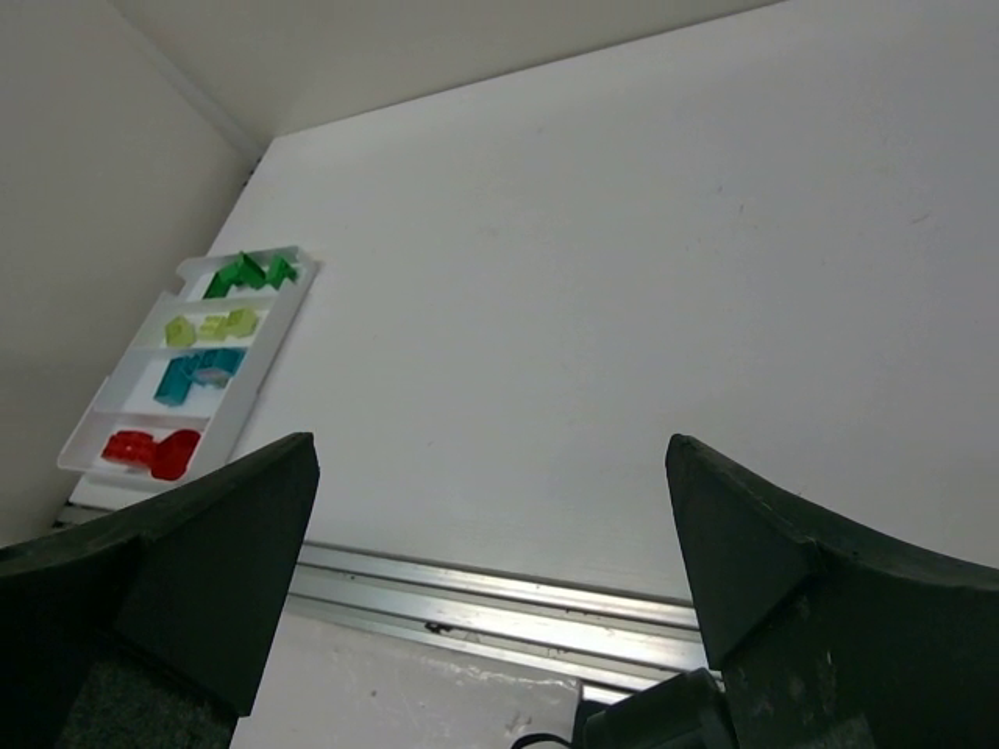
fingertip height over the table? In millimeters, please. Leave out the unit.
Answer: 343
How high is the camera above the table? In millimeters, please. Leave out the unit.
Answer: 464
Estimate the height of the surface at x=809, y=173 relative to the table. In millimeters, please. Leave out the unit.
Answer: 0
